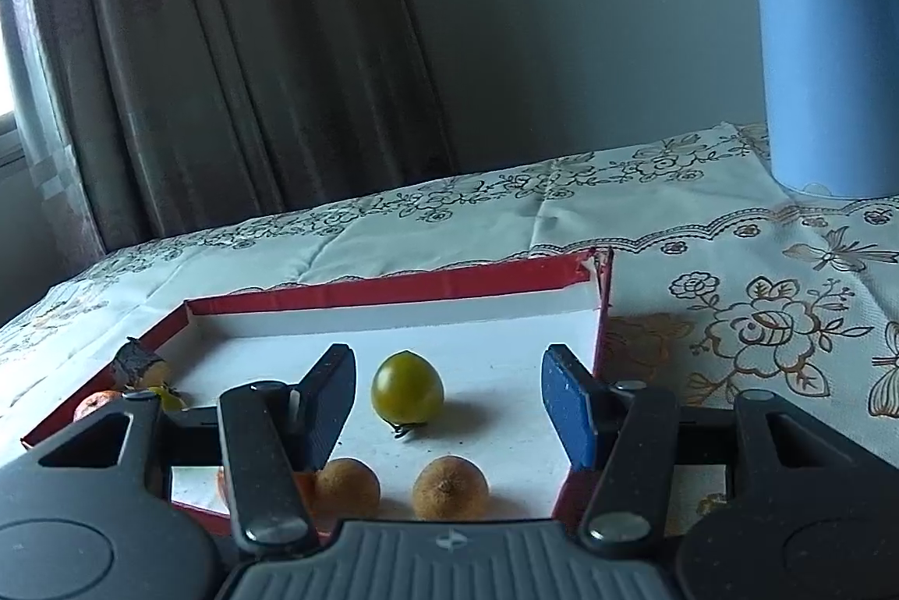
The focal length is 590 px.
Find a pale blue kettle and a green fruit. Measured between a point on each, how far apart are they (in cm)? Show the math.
Pale blue kettle: pixel (854, 94), depth ~ 33.4 cm
Green fruit: pixel (408, 393), depth ~ 25.8 cm
Gap across the image ~ 34.7 cm
Depth gap = 33.4 - 25.8 = 7.6 cm
Straight-line distance = sqrt(gap across the image**2 + depth gap**2) = sqrt(34.7**2 + 7.6**2) = 35.5 cm
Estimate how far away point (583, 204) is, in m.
0.487
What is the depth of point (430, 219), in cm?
55.9
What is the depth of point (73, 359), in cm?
45.0
